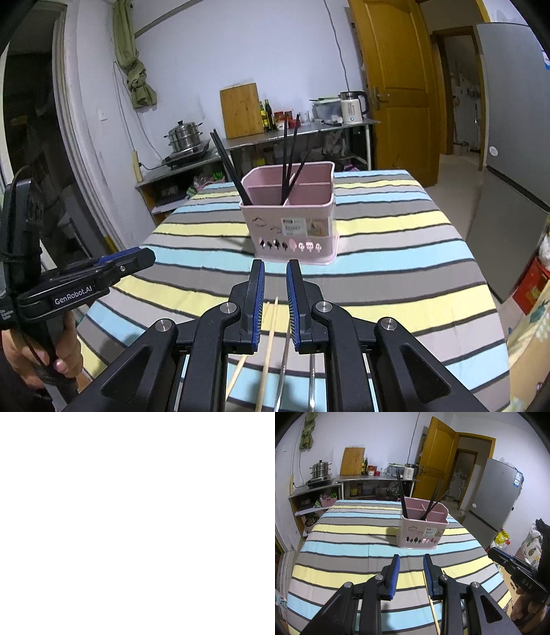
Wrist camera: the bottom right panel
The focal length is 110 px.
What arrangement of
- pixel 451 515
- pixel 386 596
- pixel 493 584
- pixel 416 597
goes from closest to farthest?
1. pixel 386 596
2. pixel 416 597
3. pixel 493 584
4. pixel 451 515

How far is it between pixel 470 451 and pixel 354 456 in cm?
304.4

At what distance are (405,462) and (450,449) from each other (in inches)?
36.81

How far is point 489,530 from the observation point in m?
1.000

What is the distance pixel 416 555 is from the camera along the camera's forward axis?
326 millimetres

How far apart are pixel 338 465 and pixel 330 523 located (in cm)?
134.8

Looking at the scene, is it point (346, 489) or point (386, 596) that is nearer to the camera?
point (386, 596)

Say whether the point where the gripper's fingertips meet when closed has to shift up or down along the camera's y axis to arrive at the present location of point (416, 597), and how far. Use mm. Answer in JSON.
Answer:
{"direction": "down", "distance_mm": 127}

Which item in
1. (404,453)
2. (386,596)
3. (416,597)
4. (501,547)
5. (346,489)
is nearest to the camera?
(386,596)

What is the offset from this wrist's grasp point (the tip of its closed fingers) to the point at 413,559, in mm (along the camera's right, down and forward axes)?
(7, 55, 180)

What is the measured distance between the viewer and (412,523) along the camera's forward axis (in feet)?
0.959

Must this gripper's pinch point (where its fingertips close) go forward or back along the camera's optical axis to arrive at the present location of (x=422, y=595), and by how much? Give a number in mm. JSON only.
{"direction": "forward", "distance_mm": 92}

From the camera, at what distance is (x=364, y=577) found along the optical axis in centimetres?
22.7

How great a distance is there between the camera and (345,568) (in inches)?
8.94

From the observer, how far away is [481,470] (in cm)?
208.3

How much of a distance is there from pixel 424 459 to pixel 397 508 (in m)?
1.323

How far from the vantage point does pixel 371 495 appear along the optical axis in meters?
1.500

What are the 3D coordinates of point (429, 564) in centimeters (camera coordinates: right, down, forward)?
(1.8, 3.3, 9.5)

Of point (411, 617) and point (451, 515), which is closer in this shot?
point (411, 617)

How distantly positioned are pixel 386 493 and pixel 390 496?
124 millimetres

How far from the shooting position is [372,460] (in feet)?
4.246

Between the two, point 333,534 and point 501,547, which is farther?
point 501,547

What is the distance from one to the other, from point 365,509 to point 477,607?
21.76 inches

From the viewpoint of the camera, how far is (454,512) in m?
2.770

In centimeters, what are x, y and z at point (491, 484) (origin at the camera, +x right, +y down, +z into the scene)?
(91.5, -51.9, 86.8)

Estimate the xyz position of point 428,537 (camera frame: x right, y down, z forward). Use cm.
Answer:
(5.5, 2.5, 33.6)

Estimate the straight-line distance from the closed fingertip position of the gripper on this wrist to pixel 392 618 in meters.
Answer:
0.159
